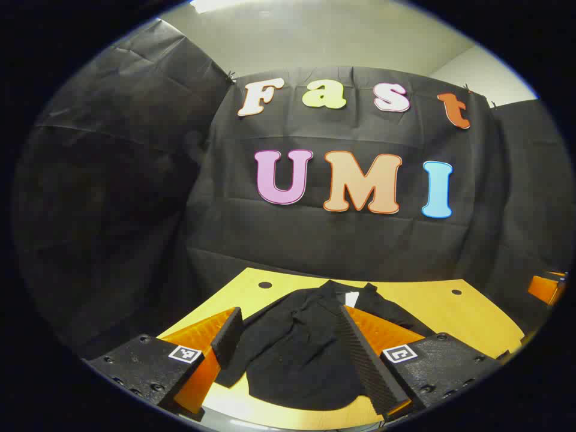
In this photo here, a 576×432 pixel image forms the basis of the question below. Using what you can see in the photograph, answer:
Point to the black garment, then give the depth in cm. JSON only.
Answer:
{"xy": [299, 348], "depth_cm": 31.6}

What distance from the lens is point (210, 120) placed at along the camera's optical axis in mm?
923

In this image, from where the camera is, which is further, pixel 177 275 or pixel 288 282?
pixel 177 275

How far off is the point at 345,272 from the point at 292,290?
32.1 centimetres

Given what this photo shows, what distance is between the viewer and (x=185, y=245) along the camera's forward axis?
0.906 meters

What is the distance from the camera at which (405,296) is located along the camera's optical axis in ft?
1.678

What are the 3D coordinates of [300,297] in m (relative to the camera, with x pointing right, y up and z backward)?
(0.040, -0.301, -0.562)

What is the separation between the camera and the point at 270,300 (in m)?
0.527

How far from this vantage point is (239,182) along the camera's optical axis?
0.936 metres

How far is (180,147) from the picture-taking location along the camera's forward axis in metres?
0.768

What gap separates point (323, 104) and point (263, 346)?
1.100 m

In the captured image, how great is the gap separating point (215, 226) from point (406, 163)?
99.1 centimetres

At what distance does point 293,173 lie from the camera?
85.4 cm

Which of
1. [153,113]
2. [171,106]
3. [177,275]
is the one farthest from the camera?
[177,275]

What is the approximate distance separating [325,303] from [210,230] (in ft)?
2.301

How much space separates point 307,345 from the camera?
0.323 m

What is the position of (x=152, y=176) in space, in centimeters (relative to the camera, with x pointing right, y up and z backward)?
(-57.1, 19.2, -63.6)

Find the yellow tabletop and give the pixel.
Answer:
(449,312)
